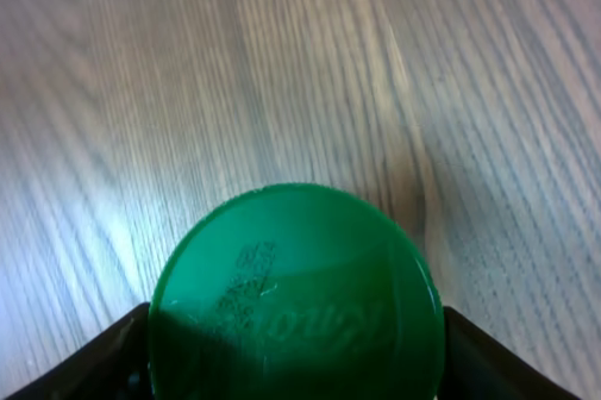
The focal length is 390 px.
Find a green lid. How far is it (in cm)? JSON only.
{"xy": [295, 311], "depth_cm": 7.5}
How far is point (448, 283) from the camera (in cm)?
18.1
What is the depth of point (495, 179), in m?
0.178
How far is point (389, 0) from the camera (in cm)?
18.8
